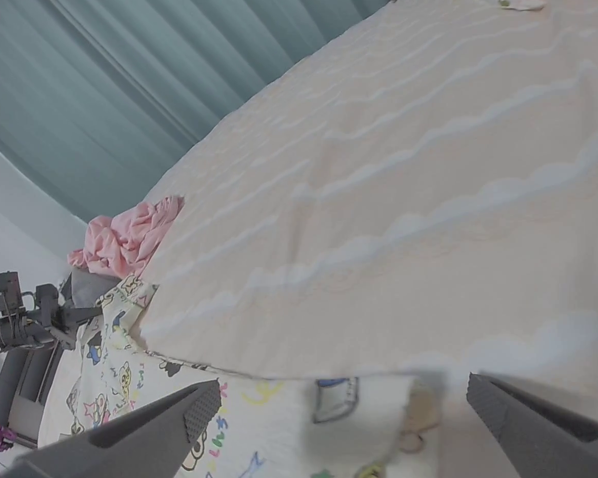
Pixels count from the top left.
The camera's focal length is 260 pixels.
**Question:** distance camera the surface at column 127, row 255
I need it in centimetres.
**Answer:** 51.2 centimetres

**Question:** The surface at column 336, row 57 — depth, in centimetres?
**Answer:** 57.3 centimetres

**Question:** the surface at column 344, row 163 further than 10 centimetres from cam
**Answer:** yes

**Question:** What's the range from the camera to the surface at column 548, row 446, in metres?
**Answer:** 0.035 metres

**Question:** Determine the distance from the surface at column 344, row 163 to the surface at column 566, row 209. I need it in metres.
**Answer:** 0.171 metres

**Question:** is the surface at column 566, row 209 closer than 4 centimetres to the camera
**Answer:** no

